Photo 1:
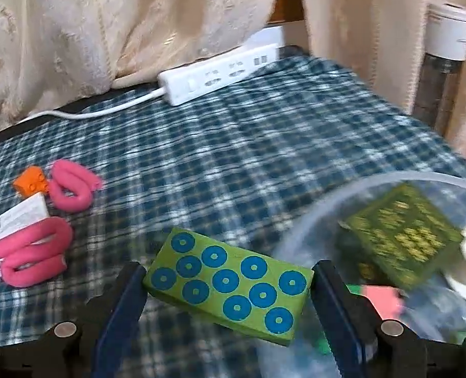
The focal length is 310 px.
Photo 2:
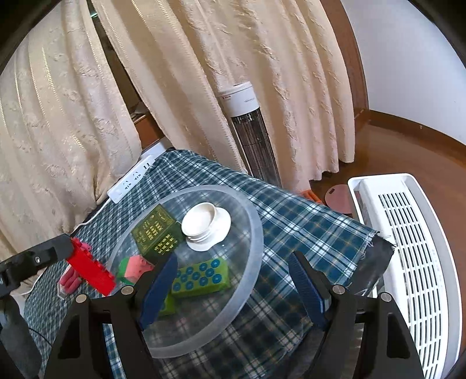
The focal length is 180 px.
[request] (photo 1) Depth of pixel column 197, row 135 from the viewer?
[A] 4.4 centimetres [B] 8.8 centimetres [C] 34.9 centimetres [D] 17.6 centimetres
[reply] [C]
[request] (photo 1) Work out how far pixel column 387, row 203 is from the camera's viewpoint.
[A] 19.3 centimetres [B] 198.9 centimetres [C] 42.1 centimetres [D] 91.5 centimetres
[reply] [A]
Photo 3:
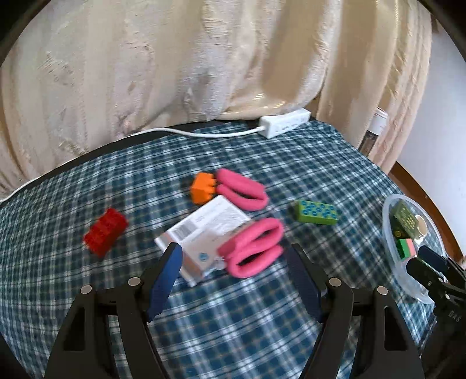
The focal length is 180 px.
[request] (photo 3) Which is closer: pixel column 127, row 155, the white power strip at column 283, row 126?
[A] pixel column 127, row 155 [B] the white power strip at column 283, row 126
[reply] [A]
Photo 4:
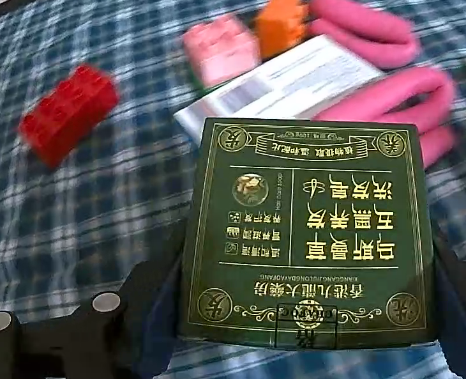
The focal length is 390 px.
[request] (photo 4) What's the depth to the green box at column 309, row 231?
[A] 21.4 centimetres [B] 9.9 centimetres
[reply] [B]
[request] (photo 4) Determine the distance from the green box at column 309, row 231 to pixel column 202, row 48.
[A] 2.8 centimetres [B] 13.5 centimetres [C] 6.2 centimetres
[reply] [B]
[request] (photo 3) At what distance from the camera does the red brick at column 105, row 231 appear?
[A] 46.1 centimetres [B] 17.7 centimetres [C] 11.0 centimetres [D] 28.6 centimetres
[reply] [B]
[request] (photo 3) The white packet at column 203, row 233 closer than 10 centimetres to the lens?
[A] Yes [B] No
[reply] [B]
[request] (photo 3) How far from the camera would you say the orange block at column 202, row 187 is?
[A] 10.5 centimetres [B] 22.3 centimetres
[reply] [B]
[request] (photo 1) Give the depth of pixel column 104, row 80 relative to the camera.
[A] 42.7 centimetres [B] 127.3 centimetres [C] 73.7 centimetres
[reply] [A]
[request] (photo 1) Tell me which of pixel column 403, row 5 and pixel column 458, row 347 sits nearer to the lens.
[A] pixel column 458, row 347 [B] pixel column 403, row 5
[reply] [A]
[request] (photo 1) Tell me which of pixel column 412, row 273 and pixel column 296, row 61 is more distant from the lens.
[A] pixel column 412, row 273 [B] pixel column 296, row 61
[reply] [B]
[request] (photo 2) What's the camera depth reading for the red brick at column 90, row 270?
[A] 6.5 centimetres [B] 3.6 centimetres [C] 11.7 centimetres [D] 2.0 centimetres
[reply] [C]
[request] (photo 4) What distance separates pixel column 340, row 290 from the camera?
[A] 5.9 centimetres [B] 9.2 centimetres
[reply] [B]
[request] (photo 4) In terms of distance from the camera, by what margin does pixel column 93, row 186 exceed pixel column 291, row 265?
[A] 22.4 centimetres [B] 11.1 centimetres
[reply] [B]
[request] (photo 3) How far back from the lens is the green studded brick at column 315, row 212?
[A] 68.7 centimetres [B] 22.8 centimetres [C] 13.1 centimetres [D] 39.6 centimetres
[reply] [B]
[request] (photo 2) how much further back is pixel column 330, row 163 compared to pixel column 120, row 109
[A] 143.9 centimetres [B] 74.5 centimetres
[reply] [B]
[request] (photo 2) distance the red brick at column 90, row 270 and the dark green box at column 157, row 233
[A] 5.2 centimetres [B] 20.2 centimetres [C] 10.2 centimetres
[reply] [C]
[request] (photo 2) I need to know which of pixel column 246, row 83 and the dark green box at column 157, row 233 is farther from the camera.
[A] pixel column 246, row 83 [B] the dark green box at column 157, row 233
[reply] [A]
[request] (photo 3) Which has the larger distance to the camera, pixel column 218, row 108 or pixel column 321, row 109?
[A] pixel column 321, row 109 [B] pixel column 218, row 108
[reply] [A]
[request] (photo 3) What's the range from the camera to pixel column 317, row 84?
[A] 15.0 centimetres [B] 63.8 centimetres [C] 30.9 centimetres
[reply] [C]
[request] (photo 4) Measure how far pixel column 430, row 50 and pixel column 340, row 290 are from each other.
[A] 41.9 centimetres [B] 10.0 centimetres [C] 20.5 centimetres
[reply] [C]
